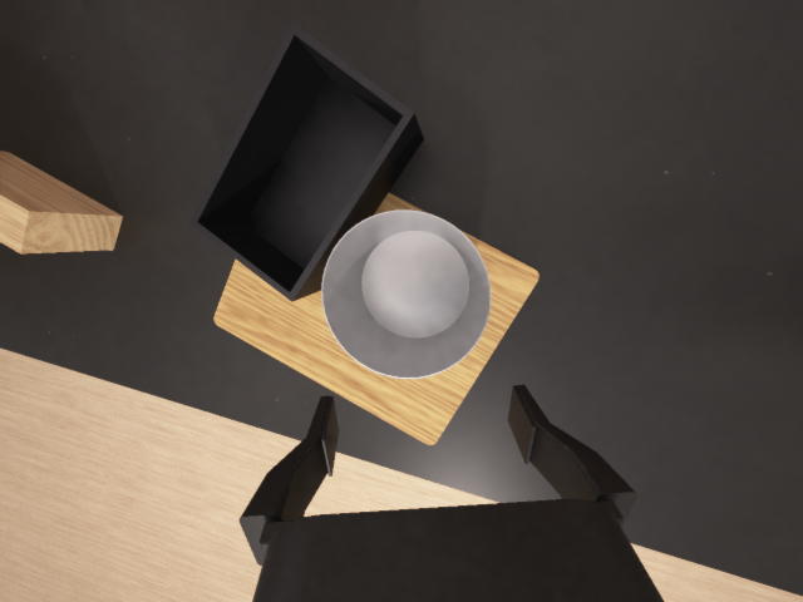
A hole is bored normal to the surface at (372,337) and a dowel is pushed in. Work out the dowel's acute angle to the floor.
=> about 12 degrees
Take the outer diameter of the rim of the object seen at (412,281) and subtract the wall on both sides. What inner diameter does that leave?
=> about 14.1 centimetres
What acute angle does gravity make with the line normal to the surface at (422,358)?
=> about 79 degrees
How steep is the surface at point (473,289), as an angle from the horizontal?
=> about 75 degrees
